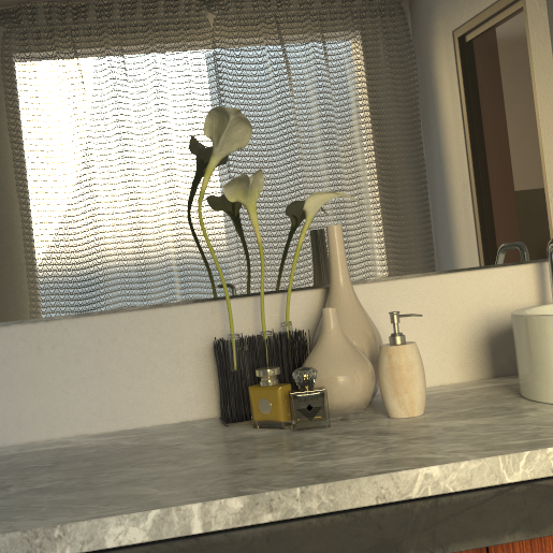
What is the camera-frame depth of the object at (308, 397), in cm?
141.4
